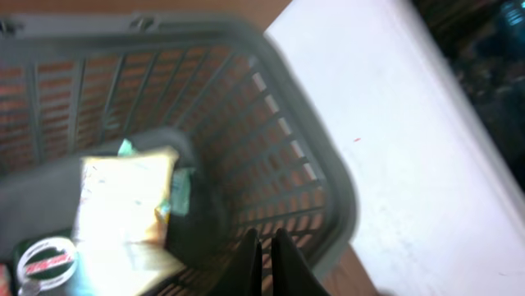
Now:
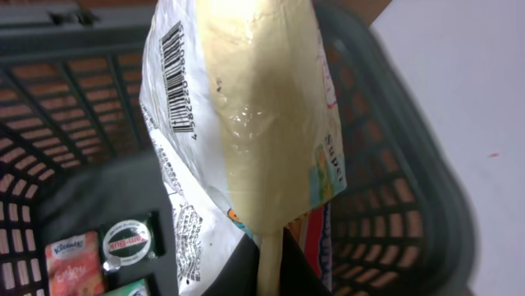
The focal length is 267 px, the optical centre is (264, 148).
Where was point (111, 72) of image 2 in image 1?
[28, 81]
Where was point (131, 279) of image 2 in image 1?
out of view
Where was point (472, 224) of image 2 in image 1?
[353, 190]
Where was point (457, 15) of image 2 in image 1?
[328, 34]
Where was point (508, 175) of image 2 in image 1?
[367, 154]
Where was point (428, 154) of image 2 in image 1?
[323, 144]
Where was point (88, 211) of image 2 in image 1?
out of view
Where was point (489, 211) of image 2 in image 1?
[357, 182]
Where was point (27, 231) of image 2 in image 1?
out of view
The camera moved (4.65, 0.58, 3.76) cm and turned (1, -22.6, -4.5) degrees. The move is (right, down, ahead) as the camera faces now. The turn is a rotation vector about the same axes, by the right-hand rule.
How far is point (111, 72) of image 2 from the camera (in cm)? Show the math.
Match in image 1: (28, 81)
Lens distortion: small
Without the rotation = (28, 81) rotated by (-1, 22.6, 4.5) degrees = (177, 88)
Disparity in x = 177 - 111 = 66 px
Pixels from centre = 177 - 264 = -87 px
Depth = (focal length · move right - pixels from centre · move ahead) / disparity = (267 · 4.65 - (-87) · 3.76) / 66 = (1241.55 - (-327.12)) / 66 = 1568.67 / 66 = 23.8 cm
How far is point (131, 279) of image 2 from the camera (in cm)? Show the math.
Match in image 1: out of view, so can't triangulate
Depth ≈ 34.8 cm
